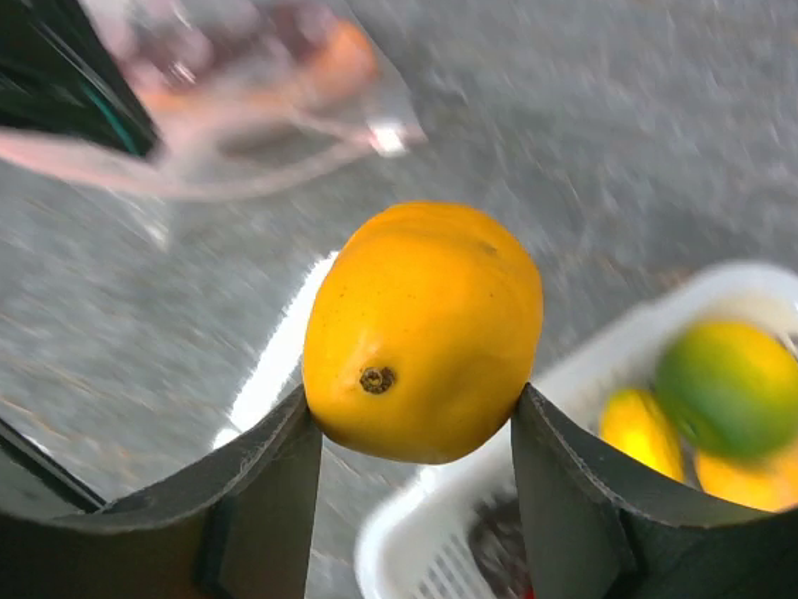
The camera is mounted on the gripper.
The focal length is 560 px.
the yellow-orange fruit at <420, 329> distance from viewpoint (millimeters): 119
the yellow-orange fruit at <420, 329> span across (millimeters): 54
